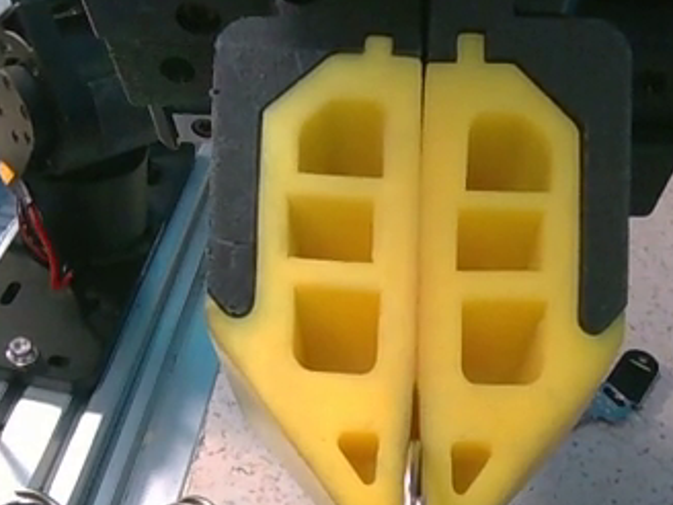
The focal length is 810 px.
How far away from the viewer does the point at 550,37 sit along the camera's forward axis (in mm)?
102

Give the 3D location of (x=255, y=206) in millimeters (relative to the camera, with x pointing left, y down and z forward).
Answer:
(10, -6, 100)

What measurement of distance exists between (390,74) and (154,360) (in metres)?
0.332

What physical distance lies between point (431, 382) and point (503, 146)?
0.106ft

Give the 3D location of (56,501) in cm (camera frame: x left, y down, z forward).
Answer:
(11.9, 10.6, 34.4)

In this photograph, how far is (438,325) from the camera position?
0.311ft

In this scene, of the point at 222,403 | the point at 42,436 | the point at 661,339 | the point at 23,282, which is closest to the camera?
the point at 42,436

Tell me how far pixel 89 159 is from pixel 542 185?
28.9 centimetres

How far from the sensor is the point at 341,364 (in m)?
0.105

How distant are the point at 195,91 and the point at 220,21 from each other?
0.016 metres

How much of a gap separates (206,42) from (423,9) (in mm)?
37

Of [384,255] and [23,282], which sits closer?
[384,255]

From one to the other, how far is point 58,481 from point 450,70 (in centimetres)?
31.0

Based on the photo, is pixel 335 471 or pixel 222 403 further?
pixel 222 403

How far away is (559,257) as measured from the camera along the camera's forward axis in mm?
96

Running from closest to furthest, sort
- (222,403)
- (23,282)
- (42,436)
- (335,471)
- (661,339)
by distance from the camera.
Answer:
(335,471), (42,436), (222,403), (23,282), (661,339)

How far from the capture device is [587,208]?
9.7cm

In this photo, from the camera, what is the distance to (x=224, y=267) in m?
0.098

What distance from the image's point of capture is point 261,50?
0.106 metres

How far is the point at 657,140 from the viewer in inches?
5.57

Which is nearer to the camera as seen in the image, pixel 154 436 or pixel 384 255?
pixel 384 255

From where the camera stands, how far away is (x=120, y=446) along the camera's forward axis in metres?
0.374

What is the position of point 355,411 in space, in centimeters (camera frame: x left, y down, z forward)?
(-0.2, 1.9, 9.3)
